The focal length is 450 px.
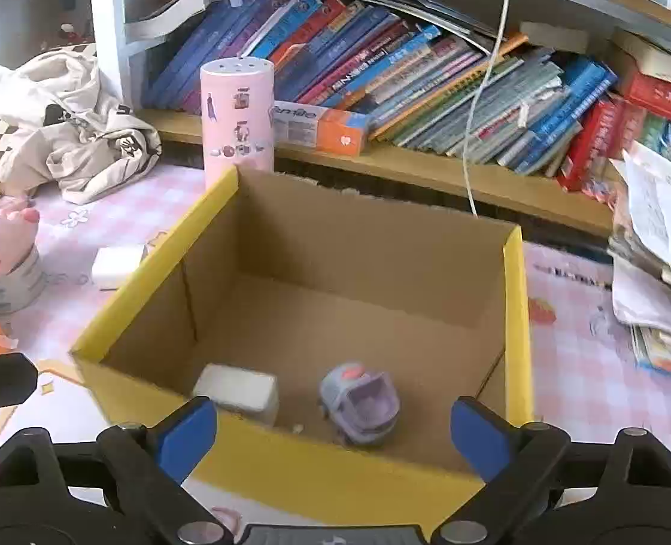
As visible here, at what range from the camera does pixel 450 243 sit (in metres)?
0.35

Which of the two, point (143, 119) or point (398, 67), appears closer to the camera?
point (398, 67)

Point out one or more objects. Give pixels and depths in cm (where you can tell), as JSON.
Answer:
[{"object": "purple-grey toy", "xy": [360, 401], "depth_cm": 29.1}, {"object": "pink cylinder", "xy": [239, 120], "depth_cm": 45.2}, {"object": "white cable", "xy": [485, 81]}, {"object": "pink plush pig", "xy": [2, 240], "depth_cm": 31.4}, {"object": "open yellow cardboard box", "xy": [517, 317], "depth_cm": 25.7}, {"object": "white block", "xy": [239, 390], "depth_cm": 28.3}]

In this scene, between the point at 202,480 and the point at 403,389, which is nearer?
the point at 202,480

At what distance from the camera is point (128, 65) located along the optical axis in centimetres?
54.3

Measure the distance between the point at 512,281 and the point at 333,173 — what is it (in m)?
0.35

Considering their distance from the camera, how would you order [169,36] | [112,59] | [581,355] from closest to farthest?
[581,355]
[112,59]
[169,36]

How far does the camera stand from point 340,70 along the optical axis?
541 mm

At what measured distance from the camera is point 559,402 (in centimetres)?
34.2

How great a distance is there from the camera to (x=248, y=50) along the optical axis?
0.55 metres

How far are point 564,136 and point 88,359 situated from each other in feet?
1.88

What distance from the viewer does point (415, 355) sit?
37.2cm

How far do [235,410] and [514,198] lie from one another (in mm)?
420

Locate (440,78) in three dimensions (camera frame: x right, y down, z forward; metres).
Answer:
(0.131, -0.246, 0.516)

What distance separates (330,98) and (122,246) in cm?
33.2

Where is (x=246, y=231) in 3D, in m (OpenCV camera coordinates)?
(-0.080, -0.037, 0.394)

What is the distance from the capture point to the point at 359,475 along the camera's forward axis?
7.46 inches

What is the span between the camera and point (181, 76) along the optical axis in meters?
0.60
